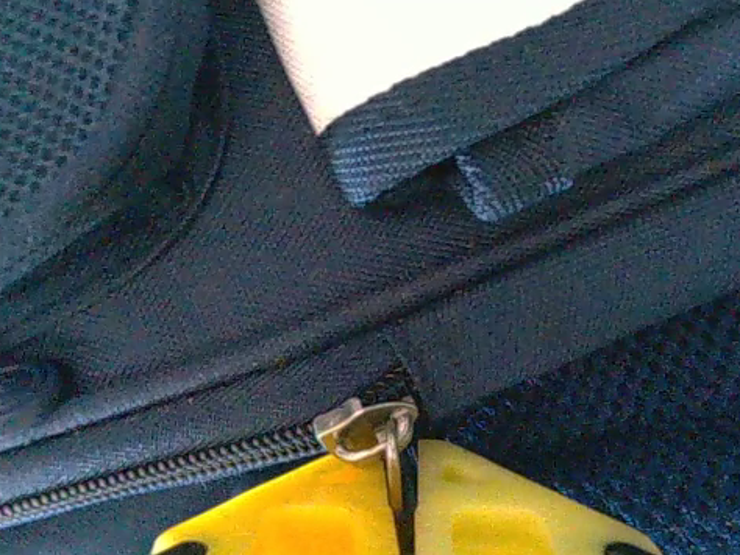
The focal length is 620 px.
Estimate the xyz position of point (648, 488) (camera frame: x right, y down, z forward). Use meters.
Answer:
(0.046, 0.035, 0.100)

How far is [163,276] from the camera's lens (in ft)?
0.35

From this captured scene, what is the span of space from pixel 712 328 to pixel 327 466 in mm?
69

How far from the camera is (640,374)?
4.10 inches

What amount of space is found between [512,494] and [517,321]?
3.1 cm

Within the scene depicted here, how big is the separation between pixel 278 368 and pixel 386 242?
0.092ft

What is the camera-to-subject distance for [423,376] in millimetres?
100

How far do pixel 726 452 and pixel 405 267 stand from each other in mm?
62

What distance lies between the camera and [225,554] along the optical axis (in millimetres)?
63

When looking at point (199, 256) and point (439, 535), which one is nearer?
point (439, 535)

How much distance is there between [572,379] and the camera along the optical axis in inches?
4.19

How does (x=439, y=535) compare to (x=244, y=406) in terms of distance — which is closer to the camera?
(x=439, y=535)

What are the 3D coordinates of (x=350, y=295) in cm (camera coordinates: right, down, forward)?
(-0.3, 0.3, 10.1)

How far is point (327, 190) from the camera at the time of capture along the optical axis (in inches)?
3.90

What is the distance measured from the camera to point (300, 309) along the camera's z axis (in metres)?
0.10

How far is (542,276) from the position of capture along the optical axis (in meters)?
0.10

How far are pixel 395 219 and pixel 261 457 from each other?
4.6 centimetres

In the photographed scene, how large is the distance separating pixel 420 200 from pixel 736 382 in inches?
2.43

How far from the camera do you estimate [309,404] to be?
0.10 m

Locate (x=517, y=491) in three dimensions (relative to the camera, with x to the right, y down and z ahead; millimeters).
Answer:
(18, 26, 75)
